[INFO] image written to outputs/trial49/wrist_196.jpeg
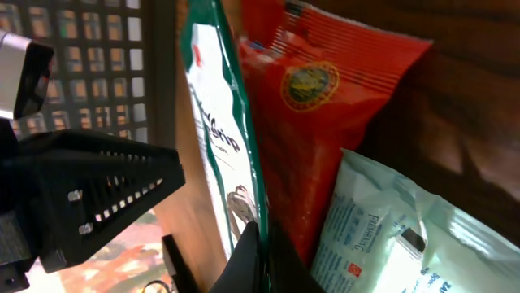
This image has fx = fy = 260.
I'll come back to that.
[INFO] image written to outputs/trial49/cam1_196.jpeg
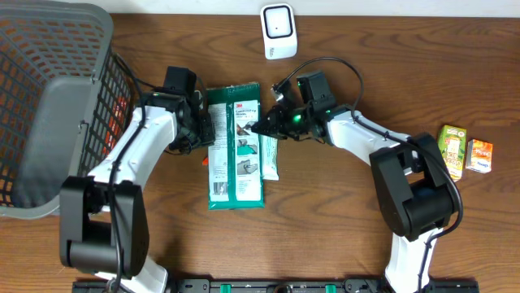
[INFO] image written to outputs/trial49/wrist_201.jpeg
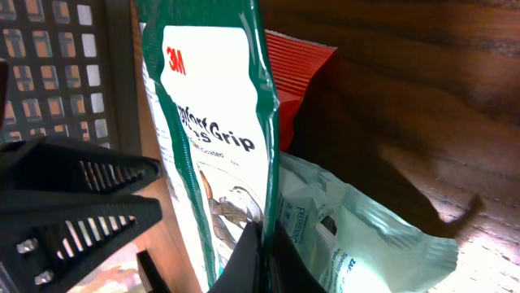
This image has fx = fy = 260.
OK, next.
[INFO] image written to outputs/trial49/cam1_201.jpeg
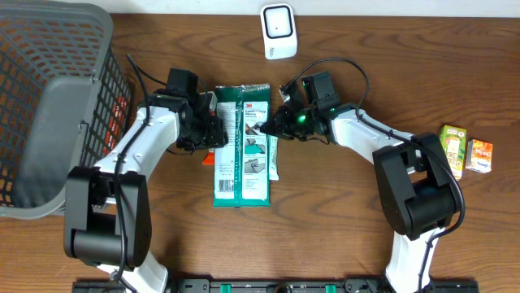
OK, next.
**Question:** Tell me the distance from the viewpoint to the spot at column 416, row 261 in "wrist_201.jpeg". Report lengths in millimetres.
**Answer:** Somewhere near 88 millimetres.

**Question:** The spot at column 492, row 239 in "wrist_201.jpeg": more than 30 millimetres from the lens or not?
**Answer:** yes

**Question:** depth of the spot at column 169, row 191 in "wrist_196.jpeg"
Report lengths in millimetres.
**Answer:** Approximately 178 millimetres.

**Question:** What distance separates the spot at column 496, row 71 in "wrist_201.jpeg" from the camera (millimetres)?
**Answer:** It's roughly 74 millimetres from the lens.

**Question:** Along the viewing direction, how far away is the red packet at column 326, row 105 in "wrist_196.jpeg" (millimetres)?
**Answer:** Roughly 111 millimetres.

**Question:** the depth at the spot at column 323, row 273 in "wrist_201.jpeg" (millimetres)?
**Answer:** Close to 105 millimetres.

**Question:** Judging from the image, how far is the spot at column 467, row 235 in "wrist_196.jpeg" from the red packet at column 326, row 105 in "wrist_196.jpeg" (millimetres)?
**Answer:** 65 millimetres

